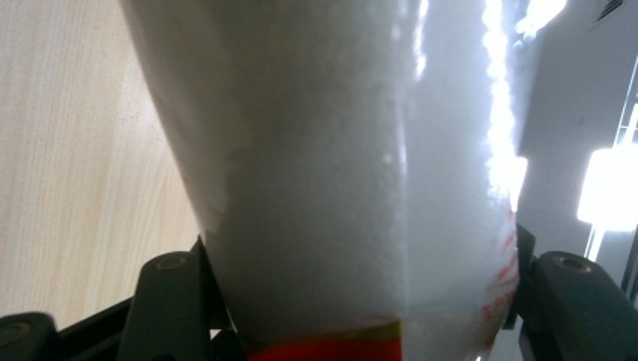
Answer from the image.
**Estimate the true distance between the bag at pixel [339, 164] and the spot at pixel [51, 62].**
About 18.9cm.

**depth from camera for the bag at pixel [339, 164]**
About 5.6cm.

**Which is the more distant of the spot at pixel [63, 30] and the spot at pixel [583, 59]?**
The spot at pixel [583, 59].

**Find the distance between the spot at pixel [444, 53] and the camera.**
About 5.2cm.

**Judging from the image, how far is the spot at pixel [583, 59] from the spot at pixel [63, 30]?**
About 278.9cm.

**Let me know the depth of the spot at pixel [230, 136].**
About 5.7cm.

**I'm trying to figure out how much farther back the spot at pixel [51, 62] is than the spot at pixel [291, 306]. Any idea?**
About 10.0cm.

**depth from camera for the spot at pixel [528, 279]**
About 7.2cm.

